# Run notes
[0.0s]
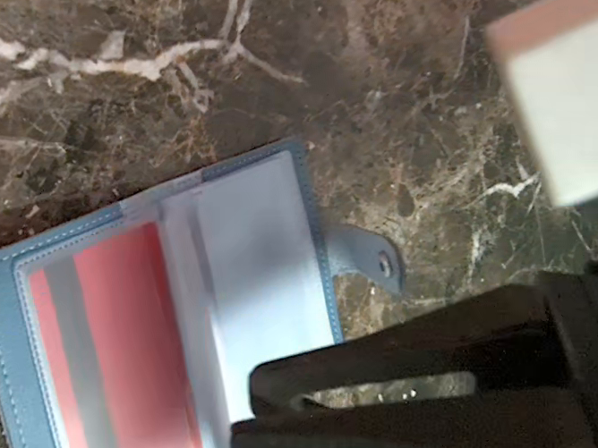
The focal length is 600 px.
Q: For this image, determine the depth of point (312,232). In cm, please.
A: 27.2 cm
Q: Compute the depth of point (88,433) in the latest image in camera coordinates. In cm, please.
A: 18.5 cm
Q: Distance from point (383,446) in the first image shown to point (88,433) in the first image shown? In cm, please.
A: 9.7 cm
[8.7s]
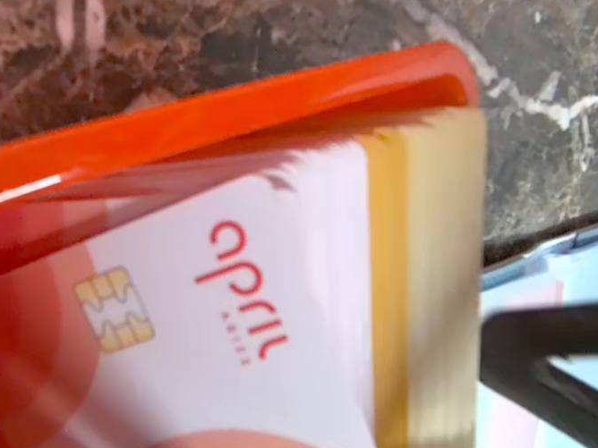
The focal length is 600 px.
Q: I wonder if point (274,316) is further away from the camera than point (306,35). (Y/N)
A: N
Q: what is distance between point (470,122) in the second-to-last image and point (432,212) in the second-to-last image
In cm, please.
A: 7.0 cm
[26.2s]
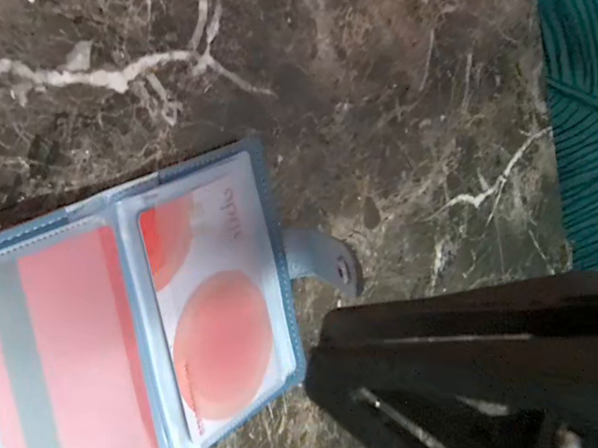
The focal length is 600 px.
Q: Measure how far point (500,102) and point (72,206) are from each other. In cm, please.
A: 37.6 cm
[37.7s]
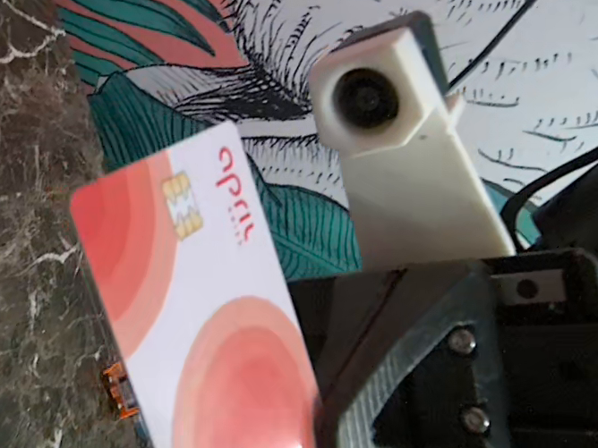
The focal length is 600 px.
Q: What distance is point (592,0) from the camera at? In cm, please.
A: 65.1 cm
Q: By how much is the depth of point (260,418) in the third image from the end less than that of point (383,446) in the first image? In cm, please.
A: 5.3 cm
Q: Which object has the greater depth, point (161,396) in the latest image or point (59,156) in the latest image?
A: point (59,156) in the latest image
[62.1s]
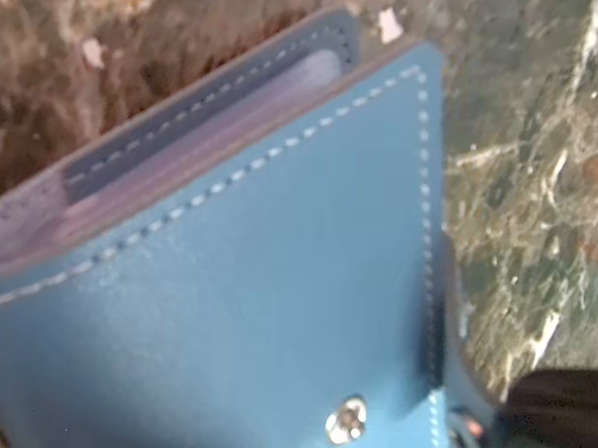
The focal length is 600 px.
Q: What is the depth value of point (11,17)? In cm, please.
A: 6.8 cm
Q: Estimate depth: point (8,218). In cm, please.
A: 6.9 cm
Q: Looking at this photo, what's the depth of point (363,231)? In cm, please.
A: 9.4 cm
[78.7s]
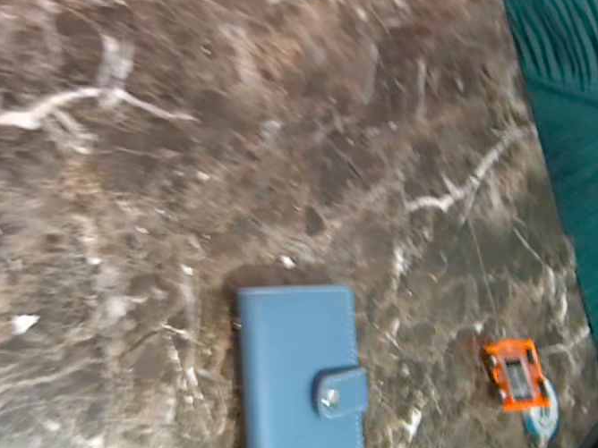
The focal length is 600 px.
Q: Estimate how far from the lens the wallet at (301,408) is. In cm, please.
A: 30.4 cm
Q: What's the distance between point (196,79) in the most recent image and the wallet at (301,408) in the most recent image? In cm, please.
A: 16.1 cm
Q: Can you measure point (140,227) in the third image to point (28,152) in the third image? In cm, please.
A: 4.6 cm
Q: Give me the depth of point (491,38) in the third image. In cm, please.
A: 47.3 cm
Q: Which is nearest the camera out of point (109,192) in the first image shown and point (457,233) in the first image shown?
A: point (109,192) in the first image shown
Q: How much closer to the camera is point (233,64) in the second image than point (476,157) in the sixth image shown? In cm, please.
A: 36.4 cm
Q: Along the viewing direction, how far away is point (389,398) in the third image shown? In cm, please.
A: 19.2 cm
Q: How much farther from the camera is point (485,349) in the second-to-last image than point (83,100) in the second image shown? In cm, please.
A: 9.4 cm
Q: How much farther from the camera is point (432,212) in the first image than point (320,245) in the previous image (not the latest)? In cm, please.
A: 27.7 cm
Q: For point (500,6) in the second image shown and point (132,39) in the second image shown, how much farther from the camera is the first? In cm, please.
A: 8.7 cm
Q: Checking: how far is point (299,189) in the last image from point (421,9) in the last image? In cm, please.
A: 18.6 cm
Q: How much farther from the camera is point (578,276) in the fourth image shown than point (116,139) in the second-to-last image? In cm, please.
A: 12.5 cm
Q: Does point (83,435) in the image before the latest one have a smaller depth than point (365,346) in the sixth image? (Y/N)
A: Y
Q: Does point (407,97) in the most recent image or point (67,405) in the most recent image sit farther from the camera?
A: point (407,97) in the most recent image
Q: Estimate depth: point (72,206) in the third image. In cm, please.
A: 18.7 cm
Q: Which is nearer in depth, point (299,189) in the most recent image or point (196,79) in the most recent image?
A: point (196,79) in the most recent image
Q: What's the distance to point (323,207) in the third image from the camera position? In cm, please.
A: 30.7 cm
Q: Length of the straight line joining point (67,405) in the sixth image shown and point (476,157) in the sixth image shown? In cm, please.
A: 35.5 cm
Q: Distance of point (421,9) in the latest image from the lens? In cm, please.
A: 45.5 cm
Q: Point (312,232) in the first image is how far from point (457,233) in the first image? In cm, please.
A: 14.0 cm
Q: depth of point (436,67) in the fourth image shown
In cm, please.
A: 20.7 cm
